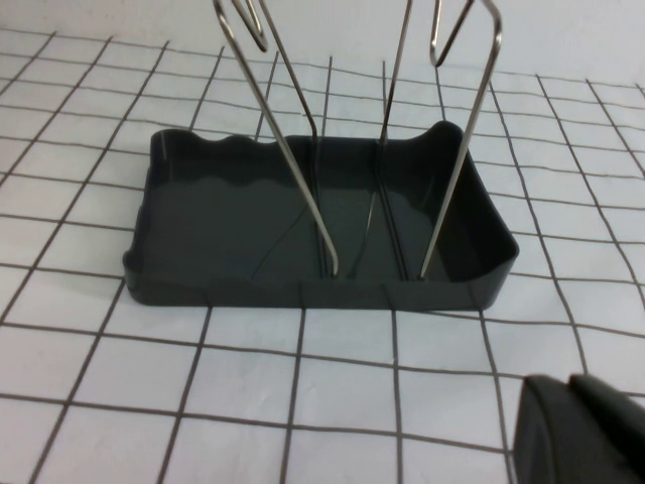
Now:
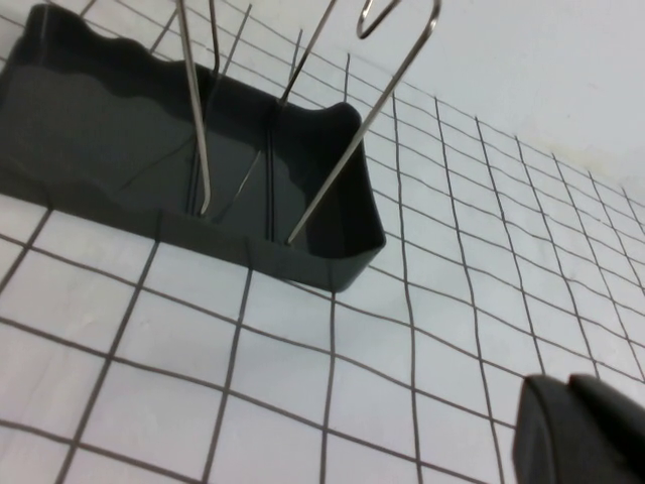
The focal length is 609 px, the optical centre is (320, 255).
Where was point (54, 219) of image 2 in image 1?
[215, 315]
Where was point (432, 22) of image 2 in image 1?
[498, 37]
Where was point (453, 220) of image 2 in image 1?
[590, 197]
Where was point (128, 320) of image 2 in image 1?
[296, 388]
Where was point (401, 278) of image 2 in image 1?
[548, 276]
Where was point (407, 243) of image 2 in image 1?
[546, 237]
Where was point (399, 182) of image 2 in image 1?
[521, 176]
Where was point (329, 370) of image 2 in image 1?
[495, 391]
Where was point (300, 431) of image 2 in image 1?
[482, 459]
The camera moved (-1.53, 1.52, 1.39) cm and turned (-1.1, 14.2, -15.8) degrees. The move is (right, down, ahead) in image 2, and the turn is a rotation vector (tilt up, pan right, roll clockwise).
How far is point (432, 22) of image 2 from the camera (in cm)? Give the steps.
Match in image 1: (498, 37)
Lens distortion: small
Corrected for the turn = (498, 37) rotated by (1.1, -14.2, 15.8) degrees = (396, 69)
Parallax in y = 69 - 22 = 47 px
Pixels from centre = 69 - 255 = -186 px
Depth = (focal length * move down - pixels from centre * move ahead) / parallax = (609 * 1.52 - (-186) * 1.39) / 47 = (925.68 - (-258.54)) / 47 = 1184.22 / 47 = 25.2 cm
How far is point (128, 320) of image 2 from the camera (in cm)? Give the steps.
Match in image 1: (296, 388)
Lens distortion: small
Corrected for the turn = (296, 388) rotated by (1.1, -14.2, 15.8) degrees = (106, 349)
Parallax in y = 349 - 320 = 29 px
Pixels from centre = 349 - 255 = 94 px
Depth = (focal length * move down - pixels from centre * move ahead) / parallax = (609 * 1.52 - 94 * 1.39) / 29 = (925.68 - 130.66) / 29 = 795.02 / 29 = 27.4 cm
